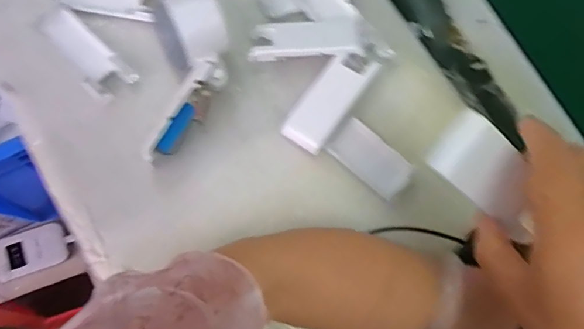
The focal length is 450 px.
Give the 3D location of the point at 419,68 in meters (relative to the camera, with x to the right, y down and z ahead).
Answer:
(0.114, -0.085, 0.416)

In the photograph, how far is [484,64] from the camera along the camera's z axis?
0.452 meters

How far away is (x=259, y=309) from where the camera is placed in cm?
28.6

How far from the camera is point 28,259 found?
0.600m

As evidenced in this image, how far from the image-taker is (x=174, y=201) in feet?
1.245

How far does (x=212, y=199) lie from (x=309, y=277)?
0.382 ft

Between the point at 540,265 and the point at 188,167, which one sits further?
the point at 188,167

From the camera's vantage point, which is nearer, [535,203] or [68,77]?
[535,203]

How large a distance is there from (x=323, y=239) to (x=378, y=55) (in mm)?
191

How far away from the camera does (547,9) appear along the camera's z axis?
77.1cm

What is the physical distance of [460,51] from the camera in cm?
45.5

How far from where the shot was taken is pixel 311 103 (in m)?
0.398

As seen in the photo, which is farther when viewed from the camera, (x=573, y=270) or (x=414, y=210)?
(x=414, y=210)

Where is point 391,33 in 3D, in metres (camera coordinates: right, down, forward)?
(0.092, -0.121, 0.430)

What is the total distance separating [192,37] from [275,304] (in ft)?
0.732

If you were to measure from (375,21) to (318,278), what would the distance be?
0.822 feet

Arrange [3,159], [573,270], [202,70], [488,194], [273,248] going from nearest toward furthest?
[573,270] < [488,194] < [273,248] < [202,70] < [3,159]

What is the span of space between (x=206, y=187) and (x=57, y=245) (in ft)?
1.145

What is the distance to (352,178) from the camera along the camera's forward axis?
395 millimetres

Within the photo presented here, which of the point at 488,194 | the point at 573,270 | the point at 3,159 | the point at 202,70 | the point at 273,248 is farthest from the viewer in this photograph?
the point at 3,159

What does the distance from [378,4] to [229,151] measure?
203mm

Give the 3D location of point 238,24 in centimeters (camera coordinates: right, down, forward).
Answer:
(-5.0, -13.1, 42.7)

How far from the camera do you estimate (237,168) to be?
0.388 meters
